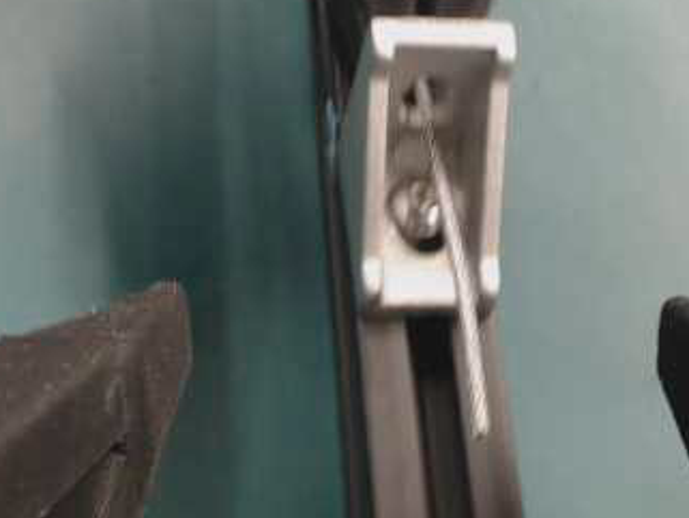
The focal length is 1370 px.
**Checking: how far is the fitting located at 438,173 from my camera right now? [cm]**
The depth is 18.6 centimetres.

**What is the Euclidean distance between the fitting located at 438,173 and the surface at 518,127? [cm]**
6.7 centimetres

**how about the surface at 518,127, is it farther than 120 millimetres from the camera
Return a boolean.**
true

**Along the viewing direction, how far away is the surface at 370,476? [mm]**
The surface at 370,476 sits about 172 millimetres away.

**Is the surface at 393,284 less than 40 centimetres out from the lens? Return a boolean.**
true

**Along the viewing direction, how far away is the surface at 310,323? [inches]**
About 8.7 inches from the camera.

